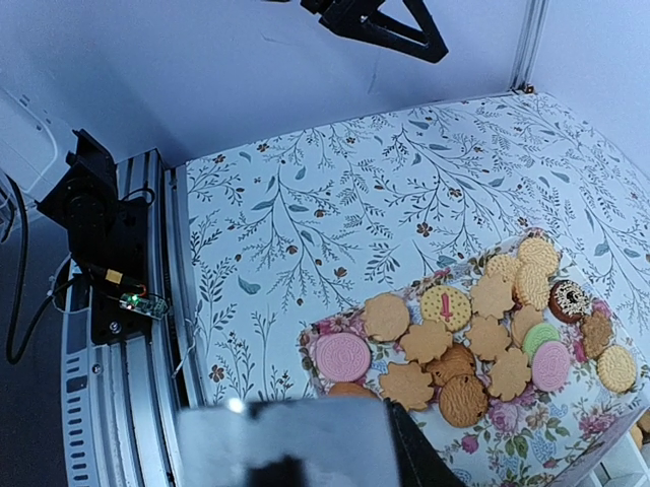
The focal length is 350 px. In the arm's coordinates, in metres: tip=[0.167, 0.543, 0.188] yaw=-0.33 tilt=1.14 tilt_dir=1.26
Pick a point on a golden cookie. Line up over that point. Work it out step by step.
Golden cookie: at (428, 340)
Where the gripper would land: (343, 458)
Gap right in the picture ≈ 0.072 m
Gap up in the picture ≈ 0.087 m
Picture right, in the arm's axes = (cos(yaw), sin(yaw)) = (cos(-0.33), sin(-0.33)) = (0.946, -0.324)
Picture up, in the arm's axes = (-sin(yaw), cos(yaw)) = (0.324, 0.946)
Move = gap right · picture right + gap up · picture up = 0.072 · (0.946, -0.324) + 0.087 · (0.324, 0.946) = (0.096, 0.059) m
New position = tip + move = (0.167, 0.543) + (0.096, 0.059) = (0.263, 0.602) m
Length of the move = √(0.096² + 0.059²) = 0.113 m
Lined up before moving (within 0.02 m)? 0.113 ≥ 0.02, so no
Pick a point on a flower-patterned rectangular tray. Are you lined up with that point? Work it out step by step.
Flower-patterned rectangular tray: at (529, 438)
Where the gripper would land: (343, 458)
Gap right in the picture ≈ 0.152 m
Gap up in the picture ≈ -0.006 m (measured parallel to the ground, though from here the point appears above the landing spot)
Picture right, in the arm's axes = (cos(yaw), sin(yaw)) = (cos(-0.33), sin(-0.33)) = (0.946, -0.324)
Picture up, in the arm's axes = (-sin(yaw), cos(yaw)) = (0.324, 0.946)
Move = gap right · picture right + gap up · picture up = 0.152 · (0.946, -0.324) + (-0.006) · (0.324, 0.946) = (0.142, -0.055) m
New position = tip + move = (0.167, 0.543) + (0.142, -0.055) = (0.309, 0.488) m
Length of the move = √(0.142² + (-0.055)²) = 0.152 m
Lined up (within 0.02 m)? 0.152 ≥ 0.02, so no
